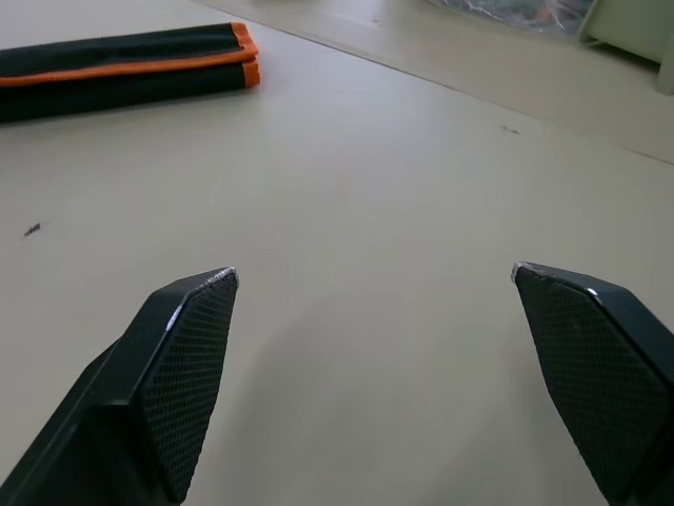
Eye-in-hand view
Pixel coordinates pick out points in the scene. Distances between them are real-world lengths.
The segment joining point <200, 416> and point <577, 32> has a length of 33 centimetres.
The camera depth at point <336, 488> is 10 centimetres.
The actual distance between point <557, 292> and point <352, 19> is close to 30 centimetres.
